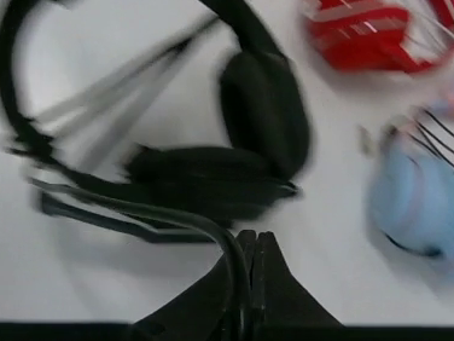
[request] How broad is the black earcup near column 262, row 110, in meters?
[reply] about 0.051 meters
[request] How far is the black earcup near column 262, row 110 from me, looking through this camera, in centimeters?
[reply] about 28.1 centimeters
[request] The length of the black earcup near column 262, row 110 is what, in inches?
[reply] about 3.1 inches
